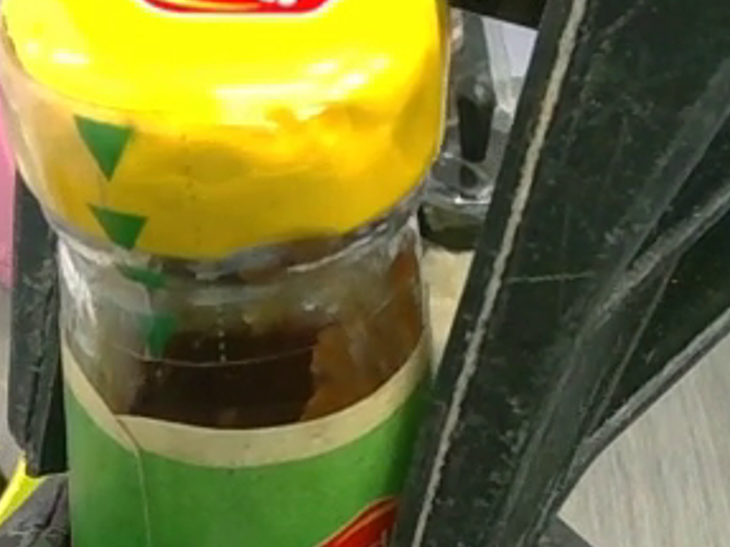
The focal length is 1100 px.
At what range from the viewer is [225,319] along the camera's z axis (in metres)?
0.084

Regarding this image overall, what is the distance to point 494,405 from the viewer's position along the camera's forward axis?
8.9 cm

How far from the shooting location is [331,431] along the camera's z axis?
0.093 meters

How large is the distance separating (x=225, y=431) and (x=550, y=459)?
29 mm

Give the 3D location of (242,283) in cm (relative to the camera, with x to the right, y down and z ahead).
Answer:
(-0.9, 0.1, 8.2)

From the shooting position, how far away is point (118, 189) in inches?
2.88

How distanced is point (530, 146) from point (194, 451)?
0.037 meters

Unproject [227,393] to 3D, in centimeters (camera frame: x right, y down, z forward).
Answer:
(-1.1, 1.0, 8.8)

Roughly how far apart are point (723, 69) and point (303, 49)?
30 mm

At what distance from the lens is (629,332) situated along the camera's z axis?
0.099 m

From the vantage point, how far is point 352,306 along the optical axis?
8.7 cm

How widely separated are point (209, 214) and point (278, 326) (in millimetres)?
14

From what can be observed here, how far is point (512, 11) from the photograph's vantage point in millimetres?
148

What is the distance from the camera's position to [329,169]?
0.075m

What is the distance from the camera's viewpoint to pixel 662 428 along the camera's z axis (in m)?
0.522

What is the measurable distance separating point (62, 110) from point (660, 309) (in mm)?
71

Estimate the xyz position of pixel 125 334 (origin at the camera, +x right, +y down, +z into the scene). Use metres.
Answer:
(-0.019, 0.005, 0.086)
